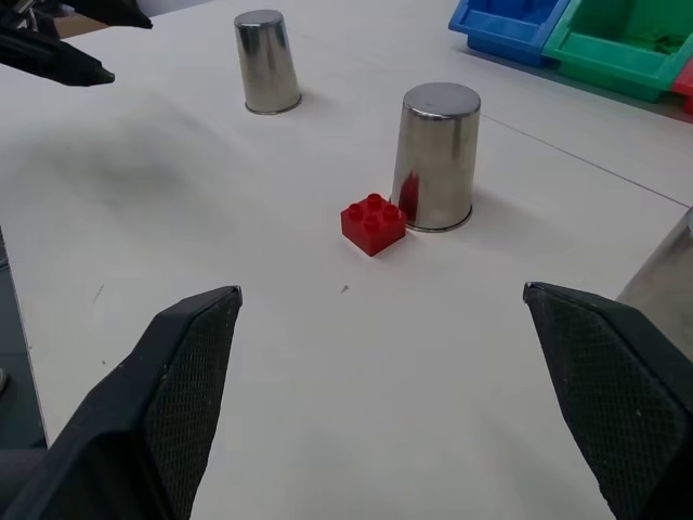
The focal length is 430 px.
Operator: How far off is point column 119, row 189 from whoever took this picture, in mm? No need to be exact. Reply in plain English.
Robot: 341 mm.
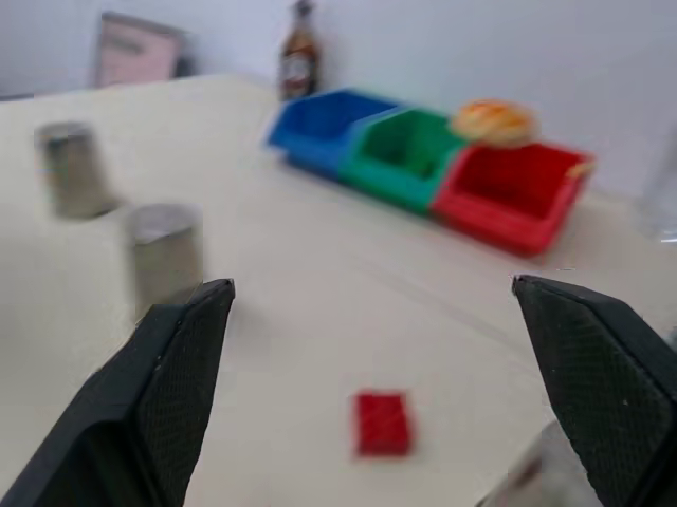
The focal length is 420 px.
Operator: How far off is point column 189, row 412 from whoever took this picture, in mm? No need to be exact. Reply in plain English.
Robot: 74 mm.
